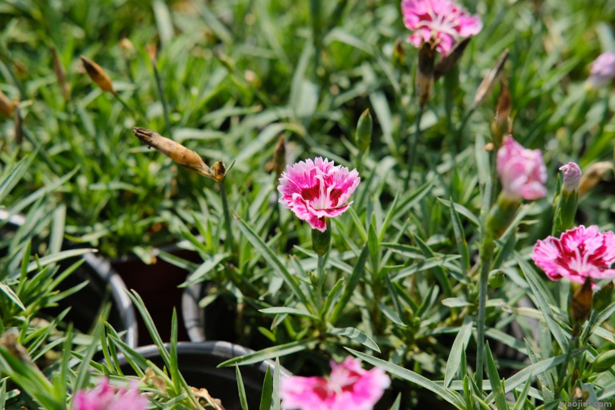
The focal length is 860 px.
[request] will need to grip the pink carnation flower @ [317, 190], how wide is it
Report lengths in centimeters. Return JSON.
[reply] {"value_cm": 2.7}
[request] What is the maximum extent of the dried brown seed pod @ [175, 151] in centimeters? Return JSON.
[reply] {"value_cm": 3.8}
[request] Give your best guess for how wide the pink flower bud @ [520, 171] is. Report lengths in centimeters. Return JSON.
[reply] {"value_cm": 1.4}
[request] I'm curious how wide the dried brown seed pod @ [175, 151] is. Report lengths in centimeters. Return JSON.
[reply] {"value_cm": 0.7}
[request] Measure the straight-line distance from the green flower stem @ [482, 305] to the pink flower bud @ [520, 171]. Report lengths in centimeters. Return JSON.
[reply] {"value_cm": 5.7}
